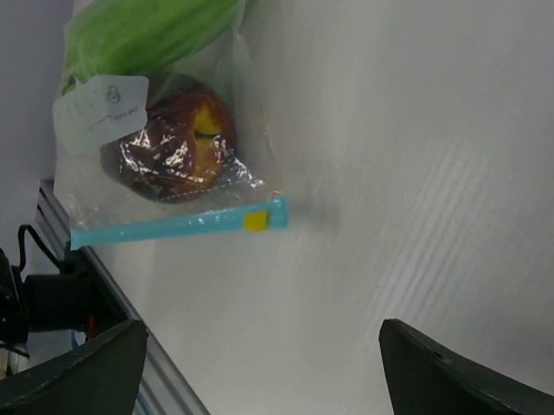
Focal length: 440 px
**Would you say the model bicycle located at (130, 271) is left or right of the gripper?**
I can't answer that: there isn't a model bicycle in the photo.

**Is the arm lined up on the dark red-brown fruit located at (175, 150), give or take 3cm? (Y/N)**
N

**What's the depth to the zipper strip located at (180, 224)?**
26.6cm

